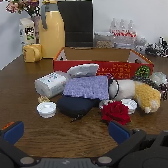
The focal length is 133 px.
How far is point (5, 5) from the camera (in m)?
0.769
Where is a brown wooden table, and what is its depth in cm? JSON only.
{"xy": [0, 95], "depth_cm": 37.5}
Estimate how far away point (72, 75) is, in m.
0.358
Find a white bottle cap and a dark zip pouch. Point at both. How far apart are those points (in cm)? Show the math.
White bottle cap: at (46, 109), depth ~ 28.0 cm
Dark zip pouch: at (76, 106), depth ~ 26.8 cm
Gap across the image ~ 6.3 cm
Depth gap = 28.0 - 26.8 = 1.2 cm
Distance = sqrt(gap across the image**2 + depth gap**2) = sqrt(6.3**2 + 1.2**2) = 6.4 cm
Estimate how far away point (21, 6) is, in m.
0.654
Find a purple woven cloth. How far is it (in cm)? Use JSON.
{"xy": [87, 87], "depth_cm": 29.9}
